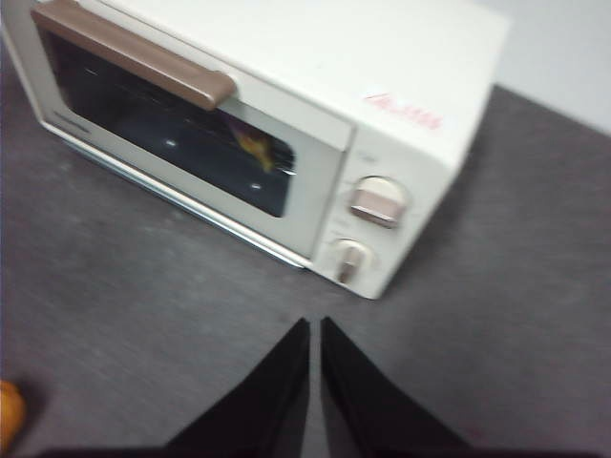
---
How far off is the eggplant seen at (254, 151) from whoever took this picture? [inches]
I'd say 12.4 inches.
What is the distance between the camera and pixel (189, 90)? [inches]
Somewhere near 10.0 inches.
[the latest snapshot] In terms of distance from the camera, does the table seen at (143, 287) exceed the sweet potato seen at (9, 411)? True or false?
true
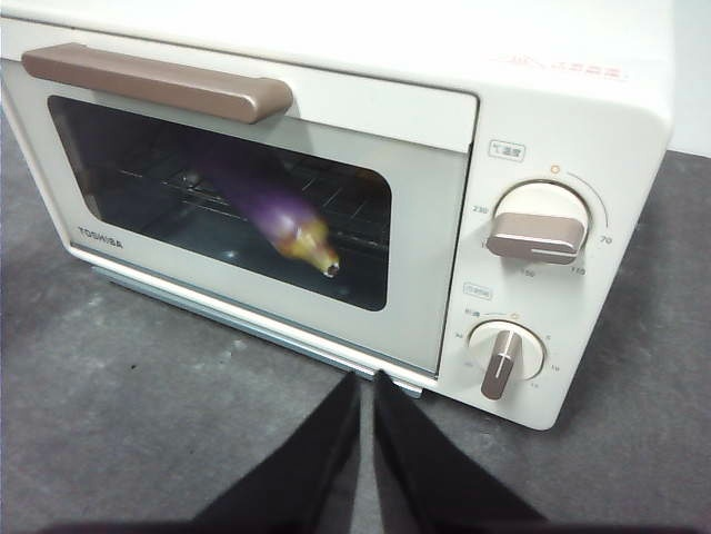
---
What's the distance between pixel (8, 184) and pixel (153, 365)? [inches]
That's roughly 13.0 inches.
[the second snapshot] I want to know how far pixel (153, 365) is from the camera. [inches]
13.2 inches from the camera.
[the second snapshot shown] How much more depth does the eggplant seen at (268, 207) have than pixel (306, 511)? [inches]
My estimate is 8.1 inches.
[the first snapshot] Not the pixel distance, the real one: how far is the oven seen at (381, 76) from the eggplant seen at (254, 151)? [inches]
Approximately 4.1 inches.
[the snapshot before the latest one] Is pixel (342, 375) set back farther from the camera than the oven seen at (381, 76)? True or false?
false
